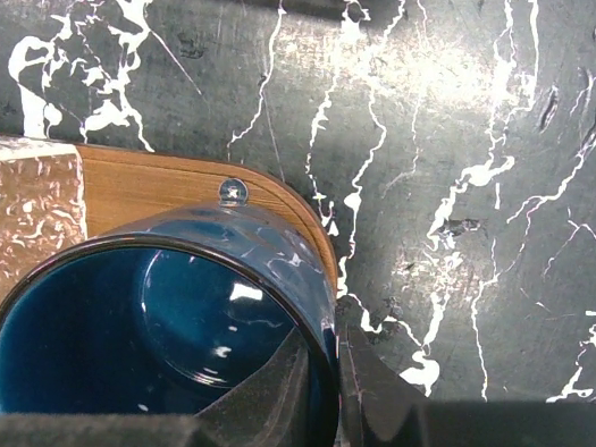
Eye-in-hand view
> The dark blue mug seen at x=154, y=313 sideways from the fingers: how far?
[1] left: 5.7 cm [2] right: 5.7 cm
1
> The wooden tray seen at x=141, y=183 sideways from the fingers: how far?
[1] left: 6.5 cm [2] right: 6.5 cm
1
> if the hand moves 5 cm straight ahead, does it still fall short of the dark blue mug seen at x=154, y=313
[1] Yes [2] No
2
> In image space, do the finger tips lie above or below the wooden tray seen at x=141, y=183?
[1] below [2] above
1
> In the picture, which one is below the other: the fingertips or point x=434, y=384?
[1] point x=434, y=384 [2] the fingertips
1
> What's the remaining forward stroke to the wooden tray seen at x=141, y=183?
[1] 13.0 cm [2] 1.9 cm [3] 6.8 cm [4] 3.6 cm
3
